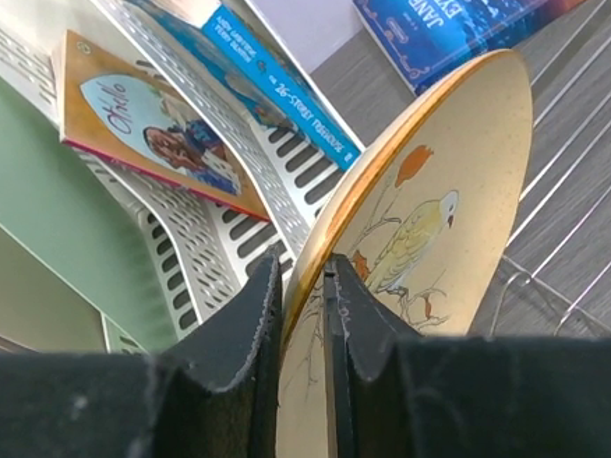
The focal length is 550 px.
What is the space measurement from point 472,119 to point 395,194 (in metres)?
0.044

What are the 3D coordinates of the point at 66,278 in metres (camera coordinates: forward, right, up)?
(0.301, -0.129, -0.027)

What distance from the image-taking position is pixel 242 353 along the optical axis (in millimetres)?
81

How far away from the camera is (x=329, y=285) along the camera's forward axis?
119 mm

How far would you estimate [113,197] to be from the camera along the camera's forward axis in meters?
0.534

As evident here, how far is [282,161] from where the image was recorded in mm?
525

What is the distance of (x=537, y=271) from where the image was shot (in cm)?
36.8

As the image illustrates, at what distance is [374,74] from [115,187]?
282 mm

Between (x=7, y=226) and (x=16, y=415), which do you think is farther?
(x=7, y=226)

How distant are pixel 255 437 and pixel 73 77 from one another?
0.404 meters

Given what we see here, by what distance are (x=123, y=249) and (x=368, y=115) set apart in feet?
0.809

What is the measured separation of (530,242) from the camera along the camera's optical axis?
0.378 metres

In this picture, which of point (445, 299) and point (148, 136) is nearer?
point (445, 299)

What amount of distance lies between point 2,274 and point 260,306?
319 mm

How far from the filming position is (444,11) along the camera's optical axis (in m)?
0.475

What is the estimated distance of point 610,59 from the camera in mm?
405

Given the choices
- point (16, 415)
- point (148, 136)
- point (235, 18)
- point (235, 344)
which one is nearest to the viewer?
point (16, 415)

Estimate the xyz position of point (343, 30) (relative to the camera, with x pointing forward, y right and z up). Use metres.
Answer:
(0.555, 0.040, 0.206)

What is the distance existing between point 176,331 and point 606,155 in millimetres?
376

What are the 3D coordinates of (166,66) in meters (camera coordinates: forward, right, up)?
(0.394, -0.101, 0.118)

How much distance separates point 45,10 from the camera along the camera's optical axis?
424mm

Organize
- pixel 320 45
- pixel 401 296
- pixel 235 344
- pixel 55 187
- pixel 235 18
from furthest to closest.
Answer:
pixel 320 45 → pixel 55 187 → pixel 235 18 → pixel 401 296 → pixel 235 344

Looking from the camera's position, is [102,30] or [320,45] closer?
[102,30]
